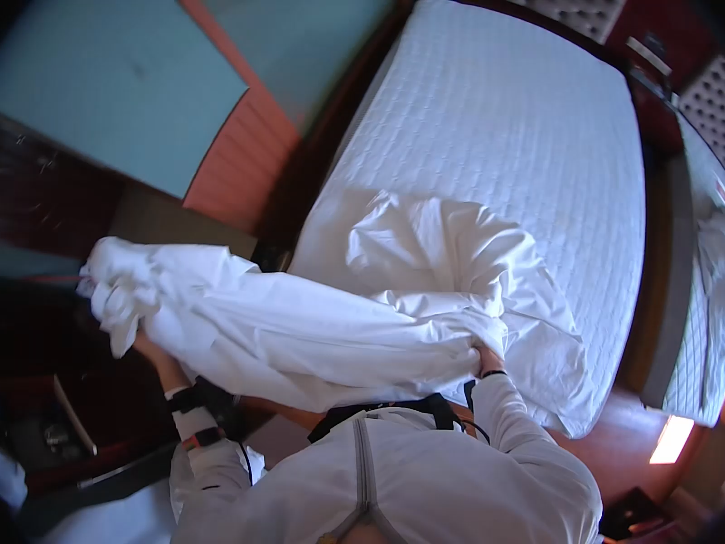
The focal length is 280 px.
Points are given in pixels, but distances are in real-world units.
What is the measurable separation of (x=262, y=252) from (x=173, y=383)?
3.539 ft

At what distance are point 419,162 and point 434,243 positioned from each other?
0.299 metres

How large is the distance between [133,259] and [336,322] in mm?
389

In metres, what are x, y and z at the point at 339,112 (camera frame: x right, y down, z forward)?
(-0.116, -0.815, 1.262)

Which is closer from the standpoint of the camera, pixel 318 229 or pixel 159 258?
pixel 159 258

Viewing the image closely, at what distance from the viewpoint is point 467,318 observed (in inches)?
25.61

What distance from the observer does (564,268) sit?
770 mm

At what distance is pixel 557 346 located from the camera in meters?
0.704

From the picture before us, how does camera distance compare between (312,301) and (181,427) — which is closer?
(181,427)

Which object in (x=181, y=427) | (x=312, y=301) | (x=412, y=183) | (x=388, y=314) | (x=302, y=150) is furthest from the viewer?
(x=302, y=150)

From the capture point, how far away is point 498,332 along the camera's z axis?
66.3cm

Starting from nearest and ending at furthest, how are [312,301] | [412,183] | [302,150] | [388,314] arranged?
1. [312,301]
2. [388,314]
3. [412,183]
4. [302,150]

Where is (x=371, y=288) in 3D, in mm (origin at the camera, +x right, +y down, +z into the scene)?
(26, 49, 808)

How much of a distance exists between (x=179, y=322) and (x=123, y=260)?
0.130 m

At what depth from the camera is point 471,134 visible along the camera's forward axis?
0.856 metres

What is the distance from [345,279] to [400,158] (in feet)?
1.478

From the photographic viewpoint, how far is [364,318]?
56.5 cm

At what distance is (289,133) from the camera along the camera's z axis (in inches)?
37.02

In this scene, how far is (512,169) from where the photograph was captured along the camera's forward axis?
82.3cm

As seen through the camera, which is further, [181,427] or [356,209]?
[356,209]

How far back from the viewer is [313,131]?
121.0 centimetres

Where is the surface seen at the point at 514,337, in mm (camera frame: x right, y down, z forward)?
(460, 197, 738)

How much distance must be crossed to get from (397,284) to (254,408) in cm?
109.6
